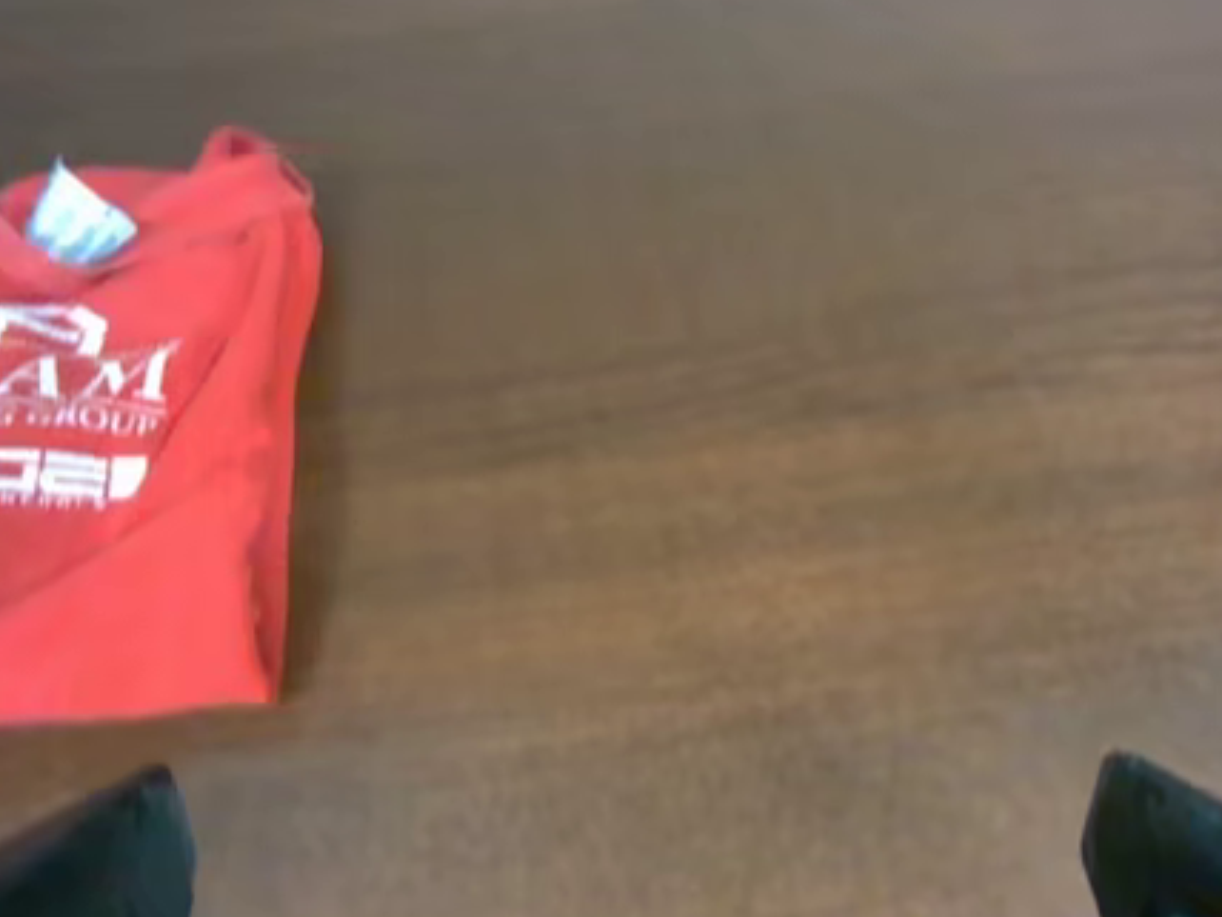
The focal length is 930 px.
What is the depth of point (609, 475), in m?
0.321
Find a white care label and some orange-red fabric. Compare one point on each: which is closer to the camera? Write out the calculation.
White care label: at (81, 227), depth ≈ 33.2 cm
Orange-red fabric: at (9, 412), depth ≈ 29.3 cm
Comparison: 29.3 < 33.2
Answer: orange-red fabric
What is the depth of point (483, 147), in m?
0.418
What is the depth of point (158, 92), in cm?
45.4
